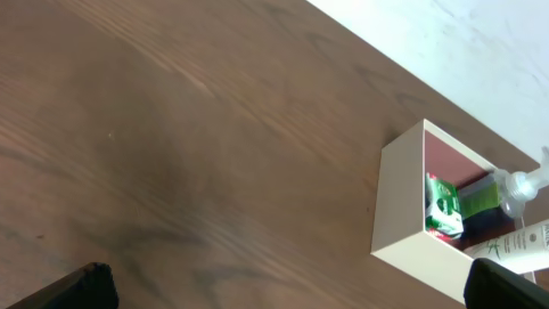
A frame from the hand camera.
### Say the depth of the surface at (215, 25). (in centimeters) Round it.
55 cm.

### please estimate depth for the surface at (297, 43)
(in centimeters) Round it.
62 cm.

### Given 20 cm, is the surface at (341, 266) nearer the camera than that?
Nope.

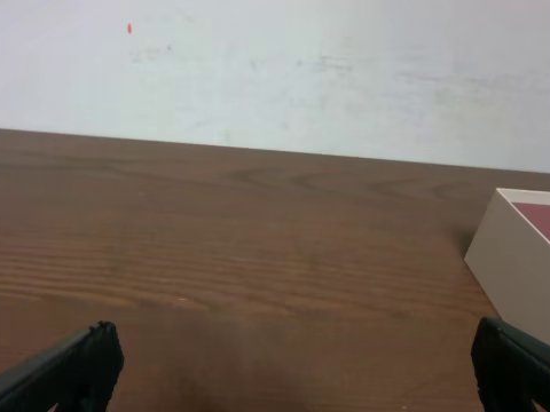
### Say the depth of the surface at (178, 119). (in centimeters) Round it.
58 cm.

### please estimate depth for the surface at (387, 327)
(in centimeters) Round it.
32 cm.

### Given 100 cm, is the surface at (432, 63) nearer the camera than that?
Yep.

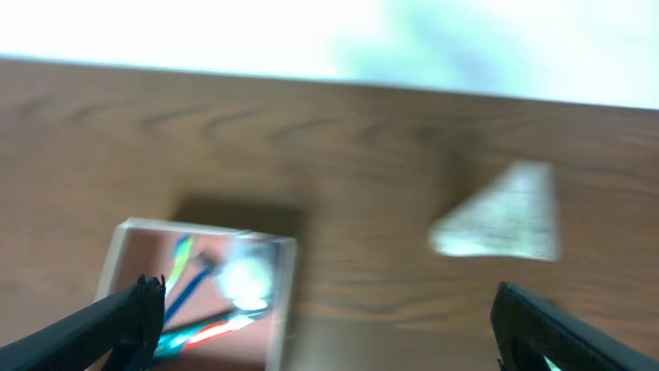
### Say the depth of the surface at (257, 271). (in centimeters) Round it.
32 cm.

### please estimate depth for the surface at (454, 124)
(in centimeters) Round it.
50 cm.

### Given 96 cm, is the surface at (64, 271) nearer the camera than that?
Yep.

